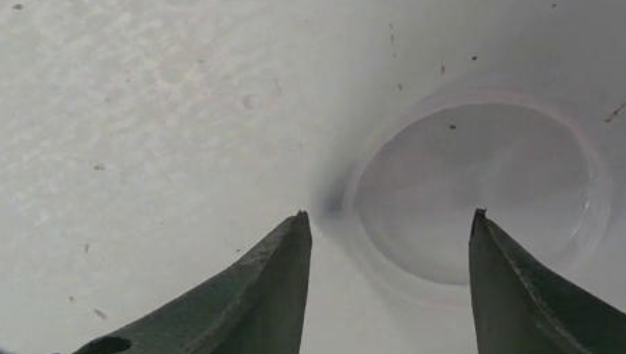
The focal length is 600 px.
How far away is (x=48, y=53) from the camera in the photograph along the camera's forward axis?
0.469ft

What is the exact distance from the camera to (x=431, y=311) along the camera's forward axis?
0.574 ft

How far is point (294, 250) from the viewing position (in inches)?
5.08

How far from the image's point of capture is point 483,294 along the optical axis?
12.7 cm

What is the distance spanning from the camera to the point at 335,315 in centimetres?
17.9

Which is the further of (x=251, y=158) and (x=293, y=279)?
(x=251, y=158)

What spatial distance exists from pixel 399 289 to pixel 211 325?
9.4cm

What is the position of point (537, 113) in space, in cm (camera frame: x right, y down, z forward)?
(5.4, -1.5, 13.7)

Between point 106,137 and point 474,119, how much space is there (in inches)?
3.51

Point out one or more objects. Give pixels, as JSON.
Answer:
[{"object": "clear round cap", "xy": [490, 183]}]

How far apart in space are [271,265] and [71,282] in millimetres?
94

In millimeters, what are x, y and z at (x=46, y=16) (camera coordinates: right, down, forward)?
(-57, -35, 138)

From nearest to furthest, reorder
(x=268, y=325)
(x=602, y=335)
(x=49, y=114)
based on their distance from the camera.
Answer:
1. (x=602, y=335)
2. (x=268, y=325)
3. (x=49, y=114)

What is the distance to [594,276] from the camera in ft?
0.533

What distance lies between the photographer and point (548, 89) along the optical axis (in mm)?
134

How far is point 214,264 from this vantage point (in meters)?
0.173

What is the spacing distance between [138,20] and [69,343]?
0.360 feet

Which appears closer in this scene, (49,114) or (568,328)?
(568,328)
